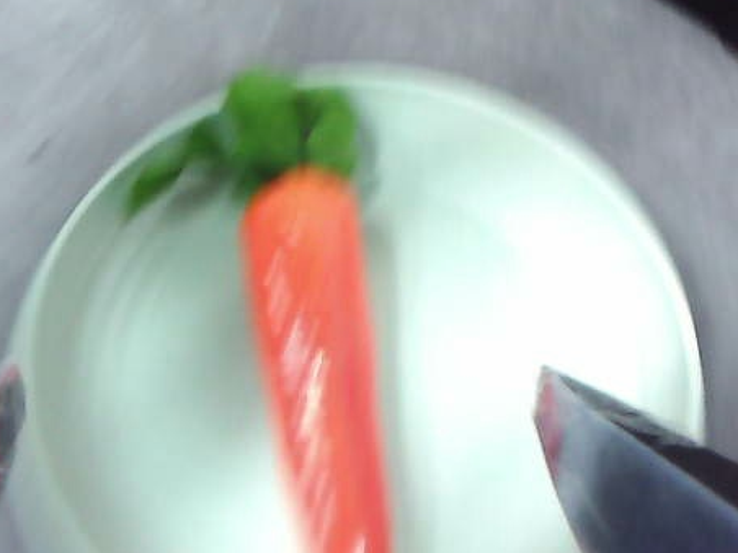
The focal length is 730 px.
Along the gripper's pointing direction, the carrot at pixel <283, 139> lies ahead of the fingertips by 11.0 centimeters.
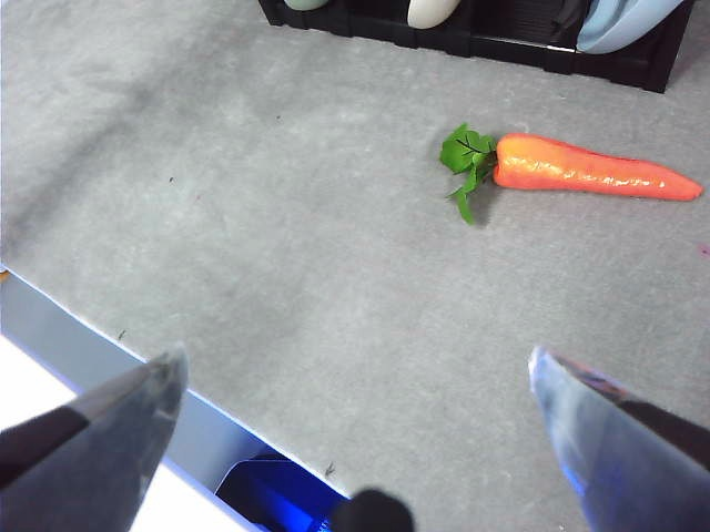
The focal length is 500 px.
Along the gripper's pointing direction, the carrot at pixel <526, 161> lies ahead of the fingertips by 24.8 centimeters.
